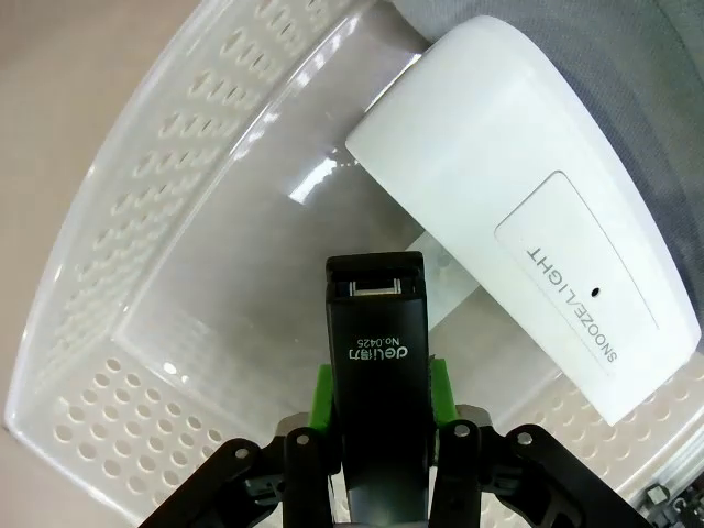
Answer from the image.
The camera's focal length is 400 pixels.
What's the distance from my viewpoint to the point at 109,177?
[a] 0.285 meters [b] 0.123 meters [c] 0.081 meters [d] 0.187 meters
[c] 0.081 meters
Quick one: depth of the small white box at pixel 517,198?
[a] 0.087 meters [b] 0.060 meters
[a] 0.087 meters
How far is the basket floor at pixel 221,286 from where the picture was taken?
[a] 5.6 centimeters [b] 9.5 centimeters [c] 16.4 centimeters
[c] 16.4 centimeters
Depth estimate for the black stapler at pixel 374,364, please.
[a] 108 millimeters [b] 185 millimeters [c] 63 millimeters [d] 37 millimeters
[a] 108 millimeters
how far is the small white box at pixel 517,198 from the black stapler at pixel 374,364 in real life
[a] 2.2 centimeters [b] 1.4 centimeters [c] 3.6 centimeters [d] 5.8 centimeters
[d] 5.8 centimeters
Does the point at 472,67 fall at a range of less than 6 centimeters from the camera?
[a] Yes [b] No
[b] No
